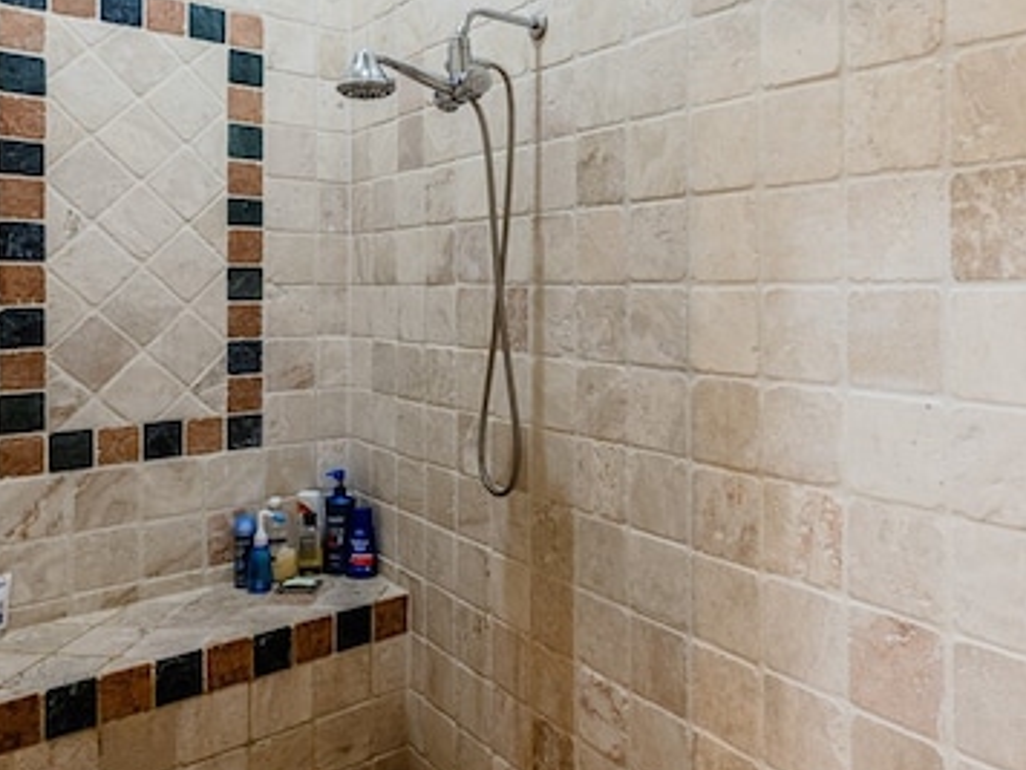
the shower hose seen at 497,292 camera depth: 1.88 m
